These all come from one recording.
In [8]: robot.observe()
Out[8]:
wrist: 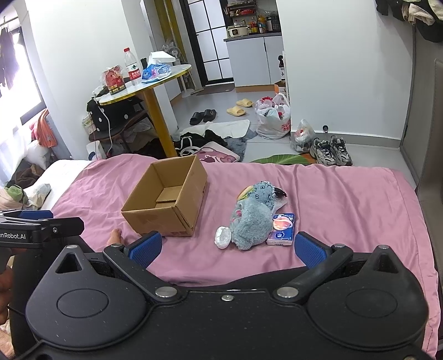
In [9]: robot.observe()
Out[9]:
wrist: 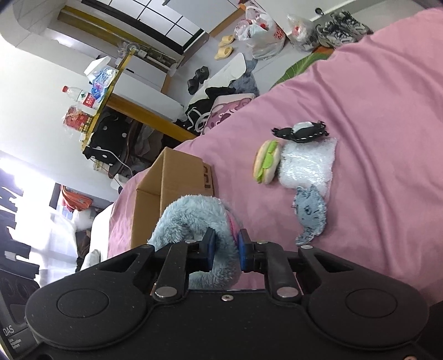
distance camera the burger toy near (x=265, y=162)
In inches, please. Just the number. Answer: 10.1
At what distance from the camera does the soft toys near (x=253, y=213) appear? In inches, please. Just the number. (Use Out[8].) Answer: 14.9
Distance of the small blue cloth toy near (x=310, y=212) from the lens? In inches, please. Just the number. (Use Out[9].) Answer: 7.5
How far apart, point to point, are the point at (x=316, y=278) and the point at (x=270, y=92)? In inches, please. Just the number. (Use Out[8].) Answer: 103.6
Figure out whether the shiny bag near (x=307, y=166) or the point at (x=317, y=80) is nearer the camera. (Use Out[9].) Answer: shiny bag near (x=307, y=166)
